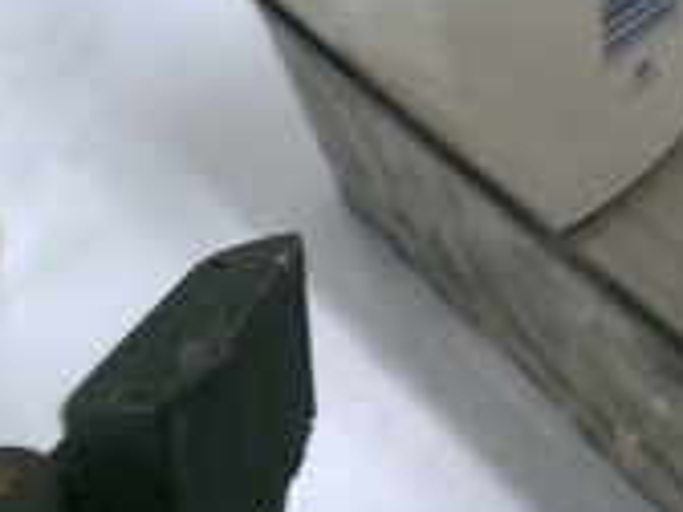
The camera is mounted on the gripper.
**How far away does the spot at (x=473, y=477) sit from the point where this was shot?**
Around 18.9 centimeters.

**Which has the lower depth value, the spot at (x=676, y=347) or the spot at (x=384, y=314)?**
The spot at (x=676, y=347) is closer.

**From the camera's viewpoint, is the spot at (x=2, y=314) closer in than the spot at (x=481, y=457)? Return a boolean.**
False

